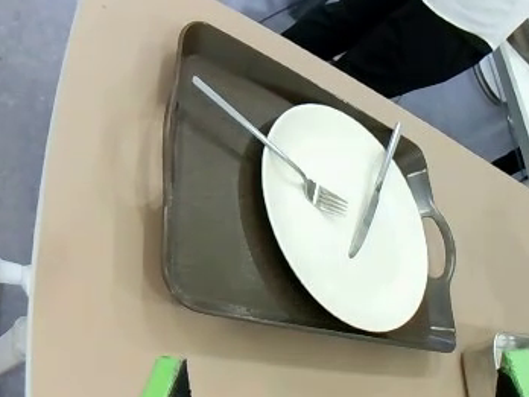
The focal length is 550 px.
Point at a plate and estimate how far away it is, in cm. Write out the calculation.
Location: (373, 289)
Edges: (290, 109), (399, 326)
Span in pixels = √((399 - 290)² + (326 - 109)²) = 243 px
Actual span ≈ 25.3 cm
Depth = focal length · actual span / span in pixels = 550 · 25.3 / 243 = 57.3 cm
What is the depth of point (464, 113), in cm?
343.8
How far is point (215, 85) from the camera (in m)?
0.52
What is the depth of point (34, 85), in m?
1.23
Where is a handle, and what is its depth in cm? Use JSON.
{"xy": [213, 96], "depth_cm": 48.2}
